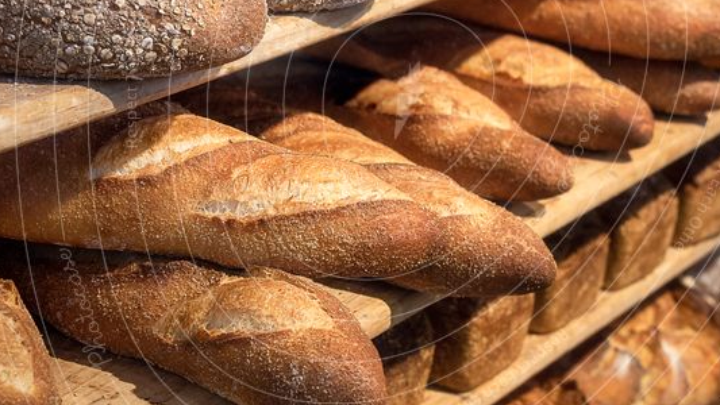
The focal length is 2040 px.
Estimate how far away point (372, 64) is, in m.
1.897
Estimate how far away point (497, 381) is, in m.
1.978
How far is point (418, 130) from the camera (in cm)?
183.9
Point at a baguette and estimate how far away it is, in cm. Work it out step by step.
Pixel: (214, 331)
Endpoints: (0, 263), (381, 382)
Size in the image = sqrt((381 - 0)^2 + (382 - 263)^2) = 399 px
Real size ≈ 30.9 cm
Distance = focal length * real size / size in the image = 2040 * 30.9 / 399 = 158.0 cm
